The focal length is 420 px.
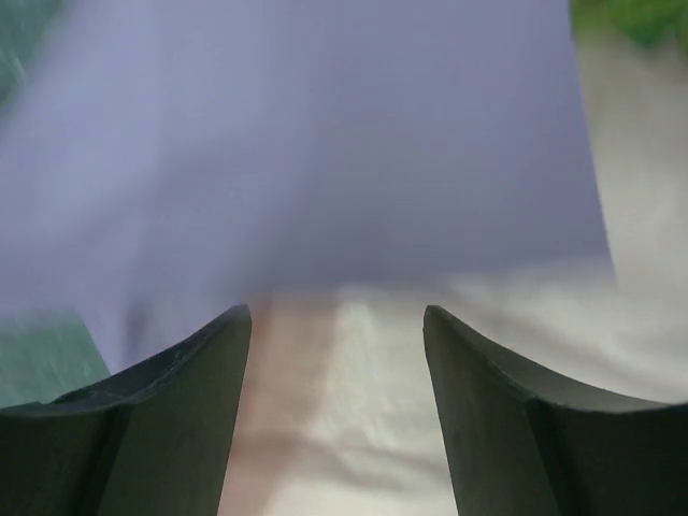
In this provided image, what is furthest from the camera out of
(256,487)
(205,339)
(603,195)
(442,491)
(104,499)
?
(256,487)

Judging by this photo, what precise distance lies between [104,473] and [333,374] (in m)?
0.174

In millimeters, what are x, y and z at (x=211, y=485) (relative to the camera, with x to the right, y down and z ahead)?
(-33, 57, 105)

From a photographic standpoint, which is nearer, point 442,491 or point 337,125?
point 337,125

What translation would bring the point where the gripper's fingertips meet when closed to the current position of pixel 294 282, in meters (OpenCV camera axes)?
(-0.023, -0.009, 0.073)

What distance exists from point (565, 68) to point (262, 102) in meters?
0.135

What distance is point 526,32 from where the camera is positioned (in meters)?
0.168

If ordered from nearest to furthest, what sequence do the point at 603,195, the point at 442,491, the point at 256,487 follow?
the point at 603,195
the point at 442,491
the point at 256,487

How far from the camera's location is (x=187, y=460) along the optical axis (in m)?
0.089

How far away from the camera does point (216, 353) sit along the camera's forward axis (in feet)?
0.359

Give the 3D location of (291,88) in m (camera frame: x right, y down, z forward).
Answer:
(-0.024, -0.081, 0.200)

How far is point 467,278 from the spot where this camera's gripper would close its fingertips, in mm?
76

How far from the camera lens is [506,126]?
0.177m

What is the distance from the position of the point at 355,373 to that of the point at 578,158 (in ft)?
0.479

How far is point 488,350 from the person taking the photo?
0.101m

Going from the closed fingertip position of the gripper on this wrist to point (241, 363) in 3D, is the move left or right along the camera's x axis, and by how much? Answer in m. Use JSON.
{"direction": "left", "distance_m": 0.031}

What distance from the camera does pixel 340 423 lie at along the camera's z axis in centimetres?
23.3

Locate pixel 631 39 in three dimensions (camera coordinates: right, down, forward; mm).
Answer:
(110, -84, 159)

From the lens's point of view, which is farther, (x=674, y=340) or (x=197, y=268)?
(x=197, y=268)

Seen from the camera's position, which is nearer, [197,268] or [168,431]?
[168,431]

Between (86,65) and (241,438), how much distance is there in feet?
0.765

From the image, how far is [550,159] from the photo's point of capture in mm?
175

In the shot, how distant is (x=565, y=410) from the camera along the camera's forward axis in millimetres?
60

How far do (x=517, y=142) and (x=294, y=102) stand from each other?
104 mm

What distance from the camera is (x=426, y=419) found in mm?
218

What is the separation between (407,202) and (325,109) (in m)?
0.059

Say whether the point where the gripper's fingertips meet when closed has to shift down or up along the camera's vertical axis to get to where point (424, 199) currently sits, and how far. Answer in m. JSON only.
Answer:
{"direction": "up", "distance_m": 0.048}
